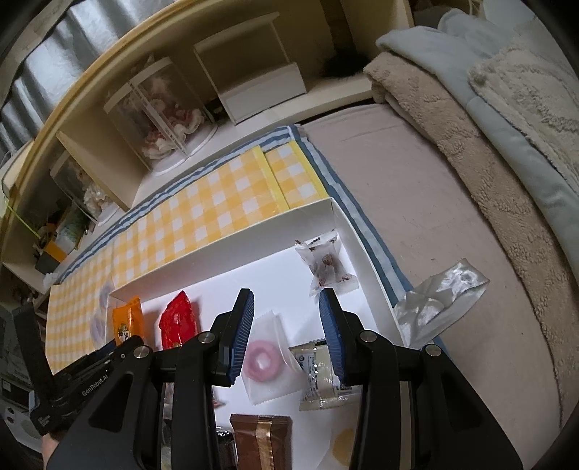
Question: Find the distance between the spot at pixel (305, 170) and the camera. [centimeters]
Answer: 26.3

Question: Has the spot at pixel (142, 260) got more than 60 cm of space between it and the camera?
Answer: nope

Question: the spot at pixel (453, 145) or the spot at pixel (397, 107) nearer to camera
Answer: spot at pixel (453, 145)

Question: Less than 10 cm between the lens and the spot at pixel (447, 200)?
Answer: nope

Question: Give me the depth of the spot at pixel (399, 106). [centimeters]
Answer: 26.4

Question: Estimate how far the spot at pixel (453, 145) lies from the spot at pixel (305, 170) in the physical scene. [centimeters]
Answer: 18.9

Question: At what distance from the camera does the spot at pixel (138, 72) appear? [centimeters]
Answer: 24.5

